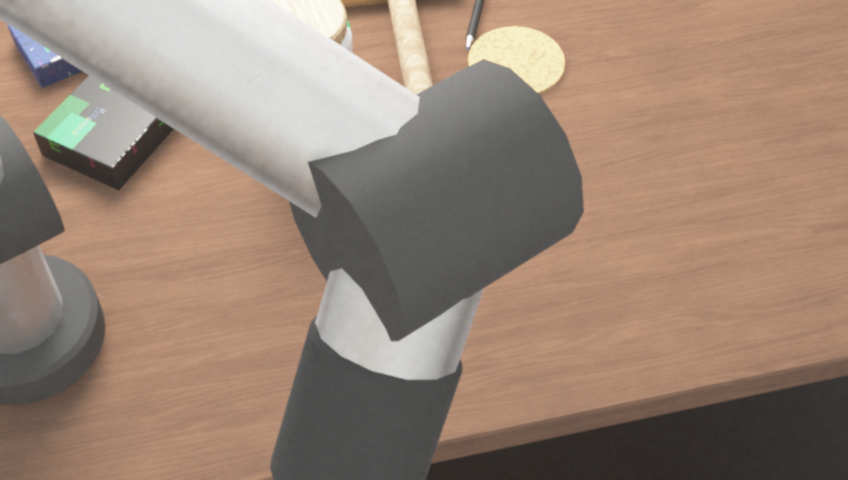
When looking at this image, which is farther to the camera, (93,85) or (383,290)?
(93,85)

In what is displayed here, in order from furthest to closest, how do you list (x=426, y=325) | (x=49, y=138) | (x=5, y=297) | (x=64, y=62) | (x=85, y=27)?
(x=64, y=62) > (x=49, y=138) > (x=5, y=297) > (x=426, y=325) > (x=85, y=27)

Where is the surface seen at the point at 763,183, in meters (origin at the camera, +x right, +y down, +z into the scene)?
(0.282, -0.047, 0.974)

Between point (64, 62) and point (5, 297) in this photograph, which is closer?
point (5, 297)

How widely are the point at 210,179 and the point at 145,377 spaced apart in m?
0.190

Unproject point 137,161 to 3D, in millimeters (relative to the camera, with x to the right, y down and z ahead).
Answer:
(-237, -65, 973)

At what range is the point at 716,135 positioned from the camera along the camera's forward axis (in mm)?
1006

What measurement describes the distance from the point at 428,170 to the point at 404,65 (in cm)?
57.9

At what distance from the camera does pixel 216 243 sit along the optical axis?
0.934 meters

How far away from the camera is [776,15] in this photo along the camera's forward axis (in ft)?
3.595

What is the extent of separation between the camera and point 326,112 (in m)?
0.464

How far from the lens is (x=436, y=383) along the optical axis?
1.662 feet

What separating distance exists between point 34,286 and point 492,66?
434mm

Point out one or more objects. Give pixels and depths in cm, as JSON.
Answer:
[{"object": "box", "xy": [100, 134], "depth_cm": 96.2}]

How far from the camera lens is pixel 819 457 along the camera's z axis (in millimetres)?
1722

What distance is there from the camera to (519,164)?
1.549 feet

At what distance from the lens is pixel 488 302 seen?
90.2cm

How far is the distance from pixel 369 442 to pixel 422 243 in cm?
10.2
